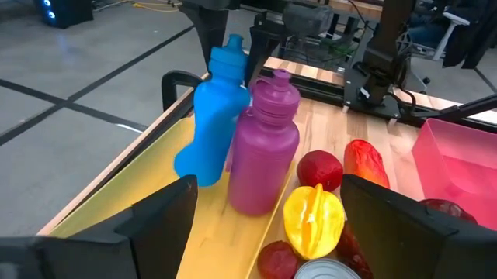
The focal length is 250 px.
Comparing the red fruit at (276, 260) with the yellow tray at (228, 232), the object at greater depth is the yellow tray.
